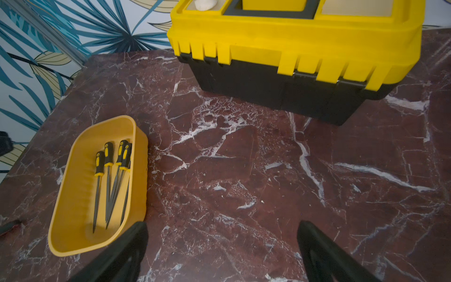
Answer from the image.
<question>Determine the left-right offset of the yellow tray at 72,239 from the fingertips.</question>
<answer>28.0 cm to the left</answer>
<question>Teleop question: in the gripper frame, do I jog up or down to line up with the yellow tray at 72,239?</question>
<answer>down</answer>
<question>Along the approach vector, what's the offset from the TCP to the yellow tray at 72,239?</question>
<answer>12.2 cm</answer>
